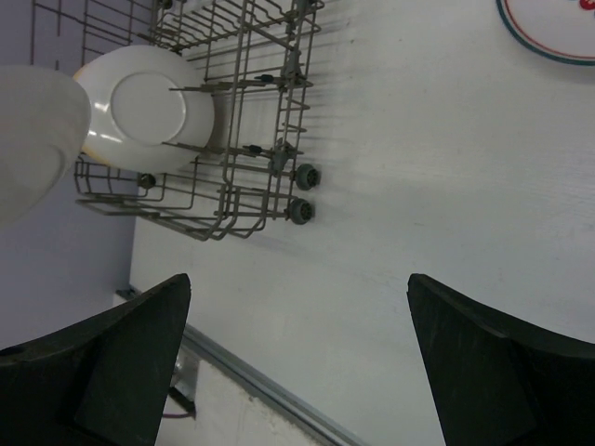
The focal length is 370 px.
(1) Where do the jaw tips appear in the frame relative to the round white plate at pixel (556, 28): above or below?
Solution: Below.
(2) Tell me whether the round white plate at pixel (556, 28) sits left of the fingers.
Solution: No.
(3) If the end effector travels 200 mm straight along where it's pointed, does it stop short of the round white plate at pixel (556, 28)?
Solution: Yes.
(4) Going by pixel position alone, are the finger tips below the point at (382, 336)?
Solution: No.
